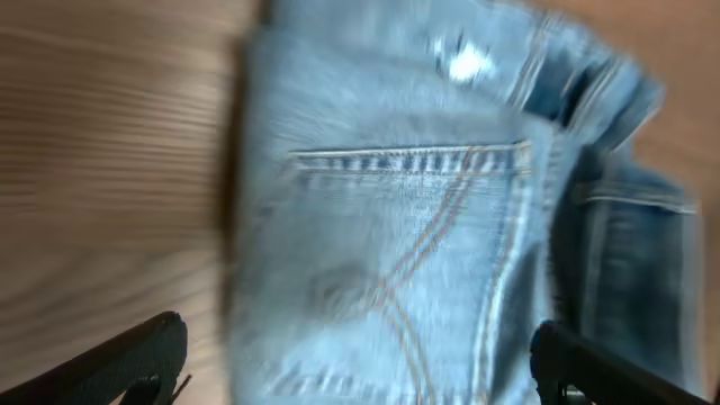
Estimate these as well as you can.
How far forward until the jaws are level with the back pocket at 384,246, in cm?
around 13.1 cm

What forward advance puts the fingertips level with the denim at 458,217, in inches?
around 6.1 in

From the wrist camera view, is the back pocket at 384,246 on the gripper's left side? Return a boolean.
false

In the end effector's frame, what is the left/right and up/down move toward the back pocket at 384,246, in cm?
right 1.5 cm, down 5.8 cm

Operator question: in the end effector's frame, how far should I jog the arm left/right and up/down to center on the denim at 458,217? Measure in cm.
right 6.8 cm, down 5.0 cm

